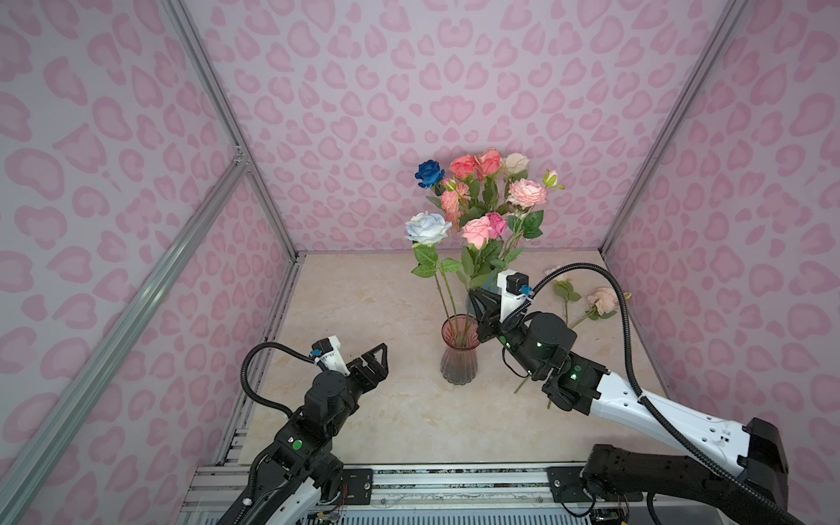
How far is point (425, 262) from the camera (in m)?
0.67
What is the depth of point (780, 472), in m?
0.44
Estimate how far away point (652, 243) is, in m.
1.02
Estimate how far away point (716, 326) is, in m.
0.80
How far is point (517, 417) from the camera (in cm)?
85.5
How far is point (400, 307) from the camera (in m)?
1.08
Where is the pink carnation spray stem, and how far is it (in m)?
(452, 199), 0.763 m
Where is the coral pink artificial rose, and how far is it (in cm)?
(462, 166), 81.4 cm
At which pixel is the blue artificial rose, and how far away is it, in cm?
(430, 174), 79.3 cm
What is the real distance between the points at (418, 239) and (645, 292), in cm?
83.3
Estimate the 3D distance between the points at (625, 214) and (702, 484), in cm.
85.8
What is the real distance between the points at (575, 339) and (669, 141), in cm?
76.2
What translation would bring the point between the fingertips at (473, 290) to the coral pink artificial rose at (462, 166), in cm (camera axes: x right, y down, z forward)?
-1.1, -30.4, 13.4
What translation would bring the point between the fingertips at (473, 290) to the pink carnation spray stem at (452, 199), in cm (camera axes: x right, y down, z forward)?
-3.9, -20.9, 8.3
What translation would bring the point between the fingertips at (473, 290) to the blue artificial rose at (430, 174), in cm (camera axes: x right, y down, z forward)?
-9.0, -27.8, 11.3
